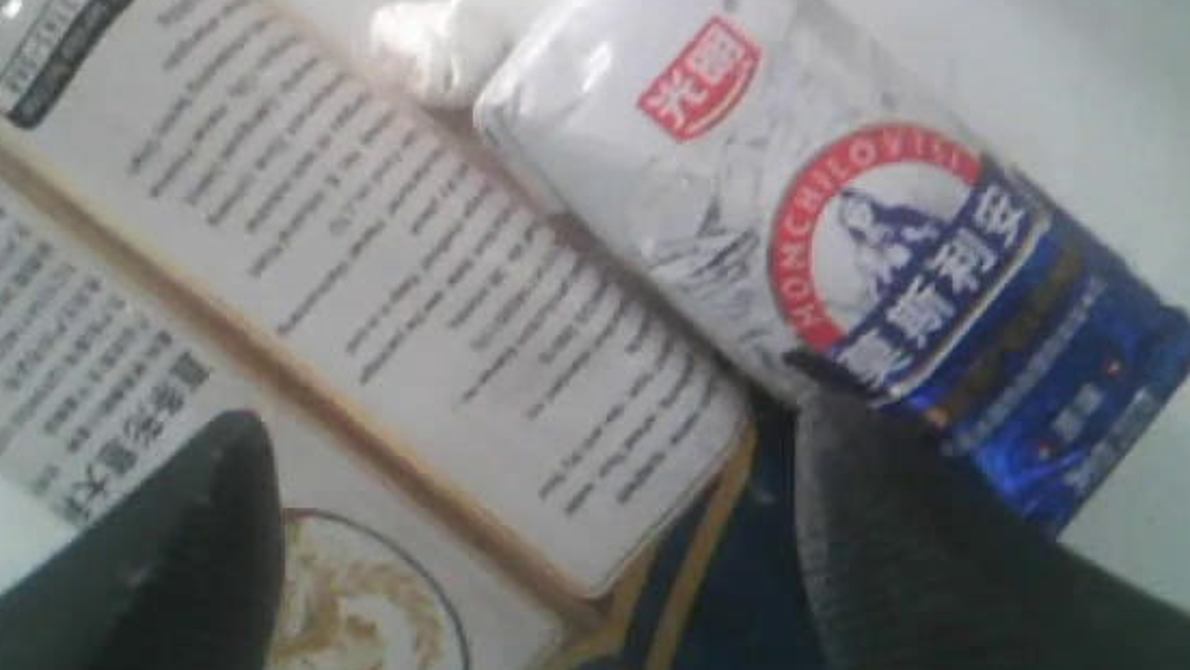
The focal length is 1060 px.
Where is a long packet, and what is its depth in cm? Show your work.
Pixel: (759, 161)
Endpoints: (728, 355), (947, 110)
Size in pixels = √((947 − 728)² + (355 − 110)²) = 329 px
Real size ≈ 4.5 cm
Depth = focal length × real size ÷ size in pixels = 1060 × 4.5 ÷ 329 = 14.5 cm
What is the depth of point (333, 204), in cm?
15.3
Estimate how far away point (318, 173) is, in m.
0.153
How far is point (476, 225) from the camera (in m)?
0.156
